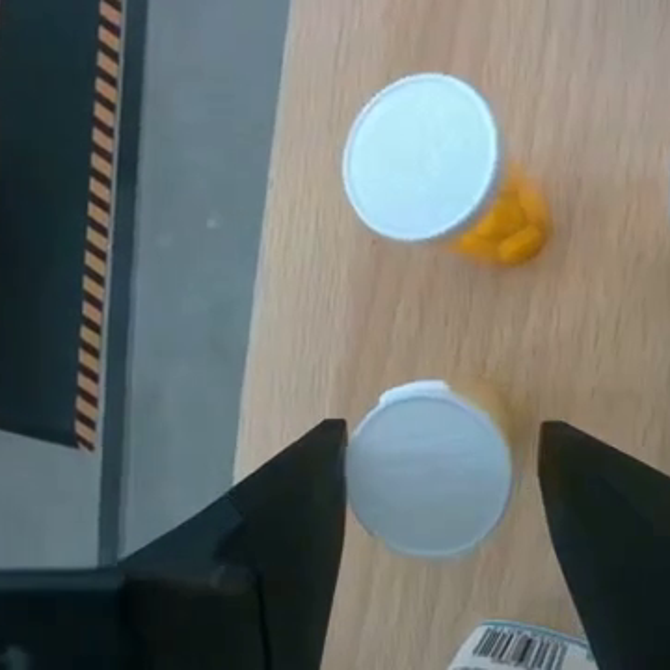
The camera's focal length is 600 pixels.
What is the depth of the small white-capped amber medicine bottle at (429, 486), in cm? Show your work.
Real size ≈ 2.8 cm
Edges: (429, 380), (429, 557)
Size in pixels = 557 - 380 = 177 px
Distance = focal length * real size / size in pixels = 600 * 2.8 / 177 = 9.5 cm
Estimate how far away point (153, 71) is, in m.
1.426
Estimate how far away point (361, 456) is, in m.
0.098
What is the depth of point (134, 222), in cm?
146.3
